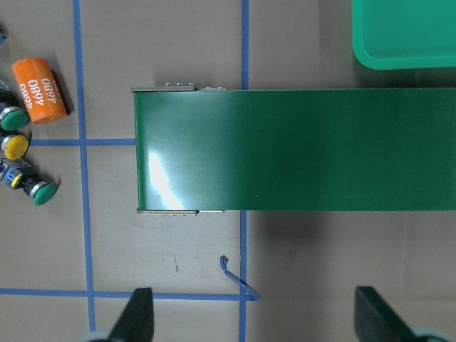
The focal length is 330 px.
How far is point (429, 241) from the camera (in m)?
0.485
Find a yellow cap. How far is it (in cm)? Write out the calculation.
Pixel: (16, 146)
Endpoints: (16, 136), (16, 159)
Size in pixels = 159 − 136 = 23 px
Physical size ≈ 3.5 cm
Depth = focal length × physical size ÷ size in pixels = 330 × 3.5 ÷ 23 = 50.2 cm
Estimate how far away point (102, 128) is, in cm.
48.6
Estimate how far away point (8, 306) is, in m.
0.526
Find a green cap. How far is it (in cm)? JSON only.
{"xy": [15, 119], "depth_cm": 45.8}
